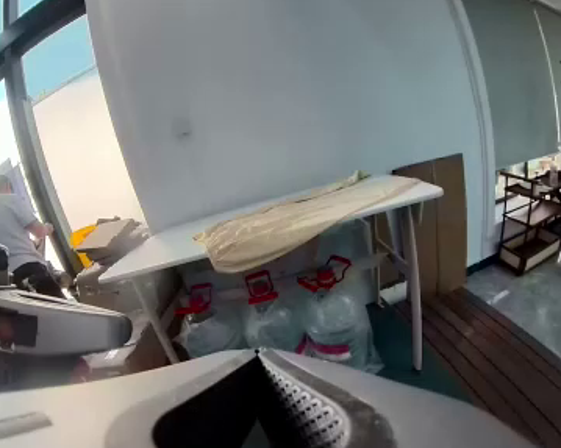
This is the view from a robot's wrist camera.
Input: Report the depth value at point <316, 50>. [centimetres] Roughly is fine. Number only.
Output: 114
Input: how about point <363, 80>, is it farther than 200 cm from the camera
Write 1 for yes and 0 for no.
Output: 0
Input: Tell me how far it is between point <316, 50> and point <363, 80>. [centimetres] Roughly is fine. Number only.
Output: 31
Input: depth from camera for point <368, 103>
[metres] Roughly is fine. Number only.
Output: 1.25
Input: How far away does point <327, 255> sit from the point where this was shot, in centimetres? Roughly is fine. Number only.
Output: 97
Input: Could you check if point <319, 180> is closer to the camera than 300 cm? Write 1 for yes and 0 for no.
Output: 1
